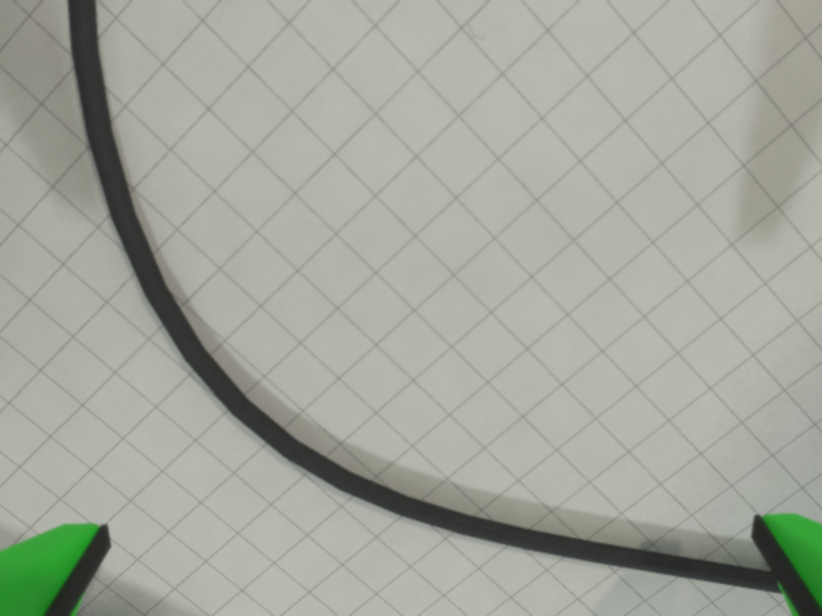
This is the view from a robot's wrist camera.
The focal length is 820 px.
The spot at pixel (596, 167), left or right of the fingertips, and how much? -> 2.8 centimeters right
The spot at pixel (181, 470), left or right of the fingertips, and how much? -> 4.9 centimeters left
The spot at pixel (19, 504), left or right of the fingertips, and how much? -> 8.2 centimeters left
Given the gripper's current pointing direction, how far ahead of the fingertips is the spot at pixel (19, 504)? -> approx. 2.8 centimeters
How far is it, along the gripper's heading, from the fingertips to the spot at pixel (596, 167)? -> approx. 2.5 centimeters
